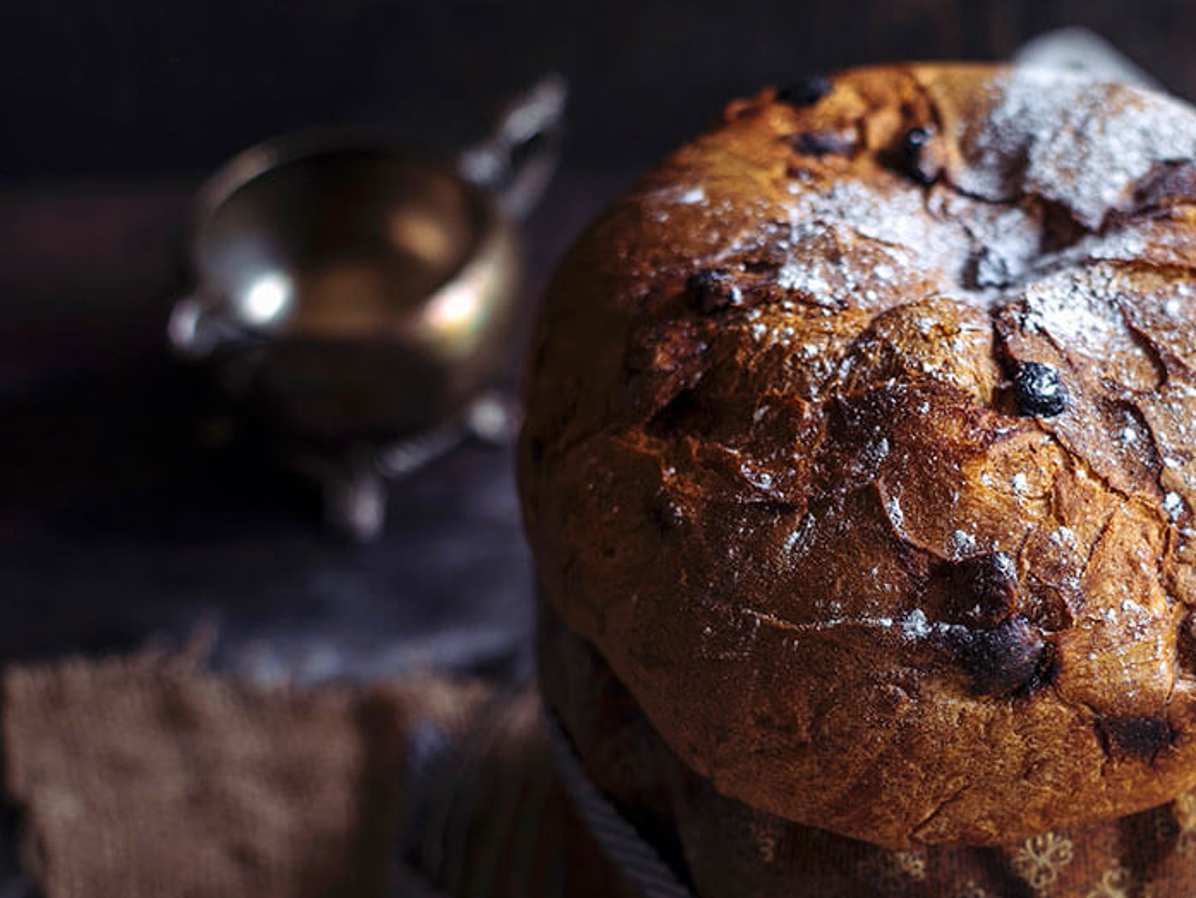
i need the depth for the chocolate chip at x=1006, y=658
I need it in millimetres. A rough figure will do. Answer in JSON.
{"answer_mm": 417}
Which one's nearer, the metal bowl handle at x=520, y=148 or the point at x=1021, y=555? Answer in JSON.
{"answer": "point at x=1021, y=555"}
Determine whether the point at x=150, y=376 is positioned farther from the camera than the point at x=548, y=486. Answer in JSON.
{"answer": true}
